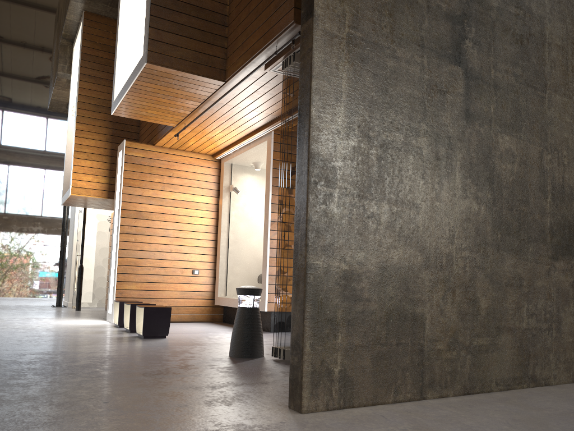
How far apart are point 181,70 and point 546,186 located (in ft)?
12.9

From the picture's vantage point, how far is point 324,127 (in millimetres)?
2969

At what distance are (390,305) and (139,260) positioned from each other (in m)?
6.16

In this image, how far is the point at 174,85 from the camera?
599 cm

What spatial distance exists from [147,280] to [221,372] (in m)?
4.89

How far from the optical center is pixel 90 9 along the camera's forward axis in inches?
368

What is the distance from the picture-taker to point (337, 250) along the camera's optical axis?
2959 millimetres

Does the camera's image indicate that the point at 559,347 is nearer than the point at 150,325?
Yes

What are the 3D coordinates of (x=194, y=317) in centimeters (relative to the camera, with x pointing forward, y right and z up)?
(884, -165, -138)

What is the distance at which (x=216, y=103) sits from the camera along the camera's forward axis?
6.32 meters

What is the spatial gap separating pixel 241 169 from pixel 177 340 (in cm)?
411

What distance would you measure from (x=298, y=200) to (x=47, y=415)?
5.85ft

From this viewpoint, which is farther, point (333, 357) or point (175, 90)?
point (175, 90)

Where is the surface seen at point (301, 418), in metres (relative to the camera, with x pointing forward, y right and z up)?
(2.67, 0.08, -0.96)

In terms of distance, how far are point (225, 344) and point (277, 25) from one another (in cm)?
349

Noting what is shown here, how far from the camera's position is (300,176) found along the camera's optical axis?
9.76 feet

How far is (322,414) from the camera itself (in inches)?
109

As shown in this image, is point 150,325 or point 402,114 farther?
point 150,325

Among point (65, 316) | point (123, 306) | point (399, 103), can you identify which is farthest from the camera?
point (65, 316)

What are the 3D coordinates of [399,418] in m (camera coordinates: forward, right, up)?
(2.75, 0.63, -0.99)

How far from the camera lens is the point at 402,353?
124 inches

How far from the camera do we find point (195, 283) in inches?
350

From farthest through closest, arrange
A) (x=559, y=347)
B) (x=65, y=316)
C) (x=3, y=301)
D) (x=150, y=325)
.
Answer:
(x=3, y=301) > (x=65, y=316) > (x=150, y=325) > (x=559, y=347)
